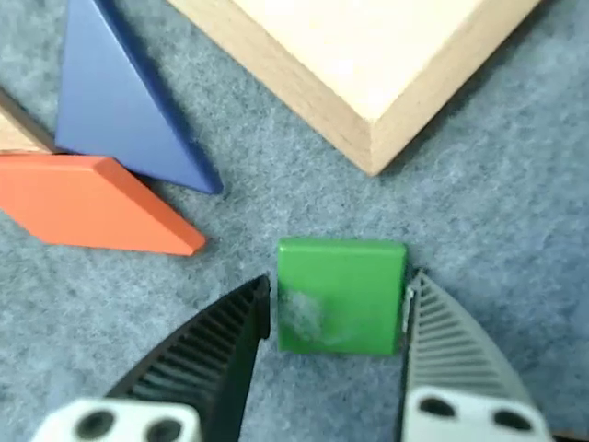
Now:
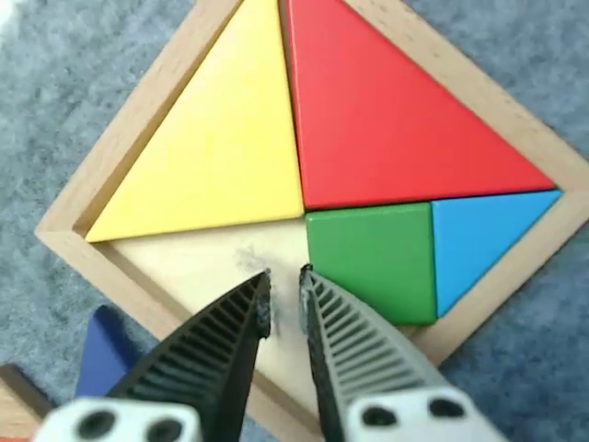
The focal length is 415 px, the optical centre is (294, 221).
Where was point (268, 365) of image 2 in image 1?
[301, 45]
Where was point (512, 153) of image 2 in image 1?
out of view
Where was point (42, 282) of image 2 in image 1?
out of view
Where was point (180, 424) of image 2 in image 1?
on the gripper
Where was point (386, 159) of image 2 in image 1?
out of view
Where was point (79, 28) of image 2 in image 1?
out of view
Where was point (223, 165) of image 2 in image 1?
out of view
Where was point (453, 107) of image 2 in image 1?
out of view
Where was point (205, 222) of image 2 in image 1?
out of view
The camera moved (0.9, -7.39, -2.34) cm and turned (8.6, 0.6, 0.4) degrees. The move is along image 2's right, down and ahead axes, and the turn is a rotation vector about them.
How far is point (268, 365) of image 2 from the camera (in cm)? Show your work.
Match in image 1: (301, 45)
Lens distortion: small
With the camera's turn undone = (301, 45) rotated by (-8.6, -0.6, -0.4) degrees = (295, 115)
Parallax in y = 115 - 365 = -250 px
Pixels from centre = 115 - 221 = -106 px
Depth = (focal length · move down - pixels from centre · move ahead) / parallax = (415 · (-7.39) - (-106) · (-2.34)) / (-250) = (-3066.85 - 248.04) / (-250) = -3314.89 / (-250) = 13.3 cm
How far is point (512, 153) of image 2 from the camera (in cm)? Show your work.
Match in image 1: out of view, so can't triangulate
Depth by eye ≈ 11.2 cm
